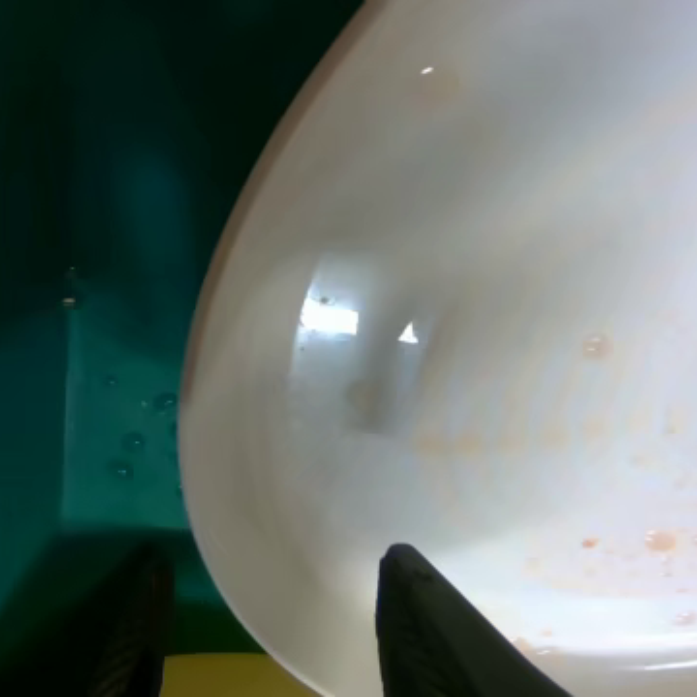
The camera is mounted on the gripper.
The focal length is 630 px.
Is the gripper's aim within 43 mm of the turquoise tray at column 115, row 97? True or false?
False.
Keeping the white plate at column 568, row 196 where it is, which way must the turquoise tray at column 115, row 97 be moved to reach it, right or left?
Right.
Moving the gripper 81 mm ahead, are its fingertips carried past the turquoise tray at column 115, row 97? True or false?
True.
